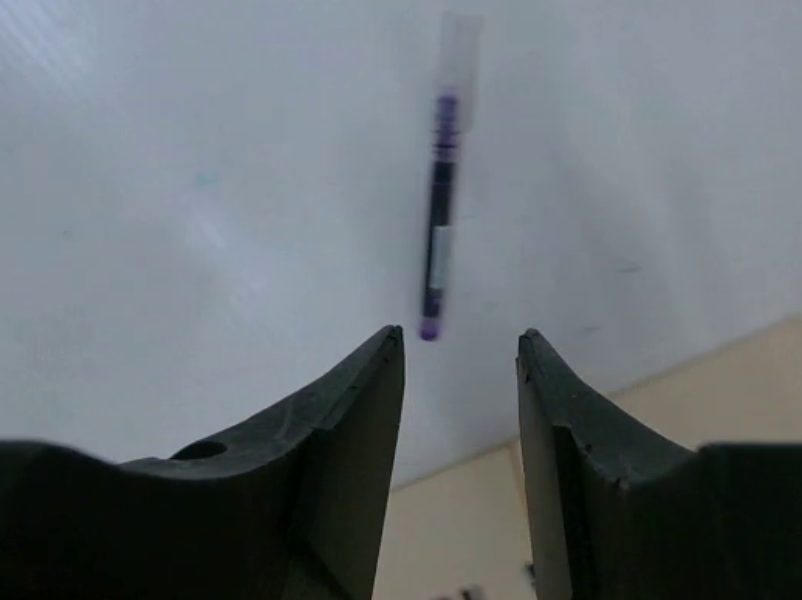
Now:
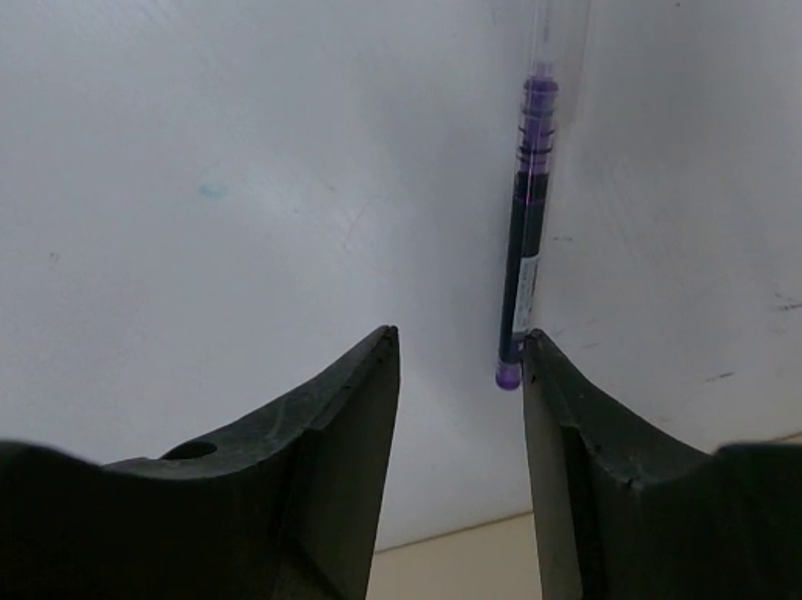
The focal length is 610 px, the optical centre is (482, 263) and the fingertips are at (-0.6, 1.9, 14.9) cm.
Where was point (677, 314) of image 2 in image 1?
[549, 274]
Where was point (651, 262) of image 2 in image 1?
[527, 233]
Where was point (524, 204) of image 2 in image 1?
[438, 185]
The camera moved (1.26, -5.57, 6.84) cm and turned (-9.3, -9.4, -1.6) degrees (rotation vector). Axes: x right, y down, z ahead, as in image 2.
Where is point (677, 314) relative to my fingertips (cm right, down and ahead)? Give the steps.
Same point in image 1: (549, 274)
Lens distortion: small
With the camera's turn undone = (549, 274) rotated by (9.3, 9.4, 1.6) degrees = (656, 176)
Shift in y = 176 - 314 = -138 px
Pixels from centre = 176 - 263 = -87 px
Depth = (focal length · move down - pixels from centre · move ahead) / shift = (610 · (-5.57) - (-87) · 6.84) / (-138) = (-3397.7 - (-595.08)) / (-138) = -2802.62 / (-138) = 20.3 cm
Right of the camera = (x - centre x) · depth / focal length = (677 - 482) · 20.3 / 610 = 6.5 cm
Down from the camera = (y - centre y) · depth / focal length = (314 - 263) · 20.3 / 610 = 1.7 cm
From the fingertips = (right, down, depth) - fingertips = (6.5, 1.7, 20.3) - (-0.6, 1.9, 14.9) = (7.1, -0.2, 5.4) cm
Would the fingertips close on that exact spot? no
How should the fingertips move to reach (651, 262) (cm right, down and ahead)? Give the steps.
Same point in image 1: (527, 233)
Lens distortion: small
With the camera's turn undone = (527, 233) rotated by (9.3, 9.4, 1.6) degrees = (634, 132)
Shift in y = 132 - 262 = -130 px
Pixels from centre = 132 - 263 = -131 px
Depth = (focal length · move down - pixels from centre · move ahead) / shift = (610 · (-5.57) - (-131) · 6.84) / (-130) = (-3397.7 - (-896.04)) / (-130) = -2501.66 / (-130) = 19.2 cm
Right of the camera = (x - centre x) · depth / focal length = (651 - 482) · 19.2 / 610 = 5.3 cm
Down from the camera = (y - centre y) · depth / focal length = (262 - 263) · 19.2 / 610 = 0.0 cm
From the fingertips = (right, down, depth) - fingertips = (5.3, 0.0, 19.2) - (-0.6, 1.9, 14.9) = (5.9, -1.9, 4.3) cm
Would the fingertips close on that exact spot? no
